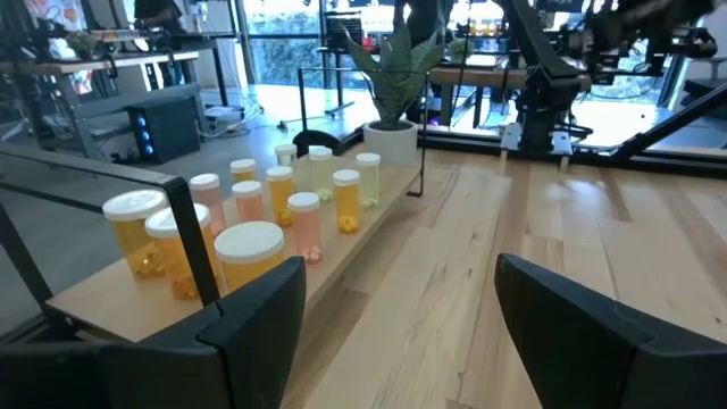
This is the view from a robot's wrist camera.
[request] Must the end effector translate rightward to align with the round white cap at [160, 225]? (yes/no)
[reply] No
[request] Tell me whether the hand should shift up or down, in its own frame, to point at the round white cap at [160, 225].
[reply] Down
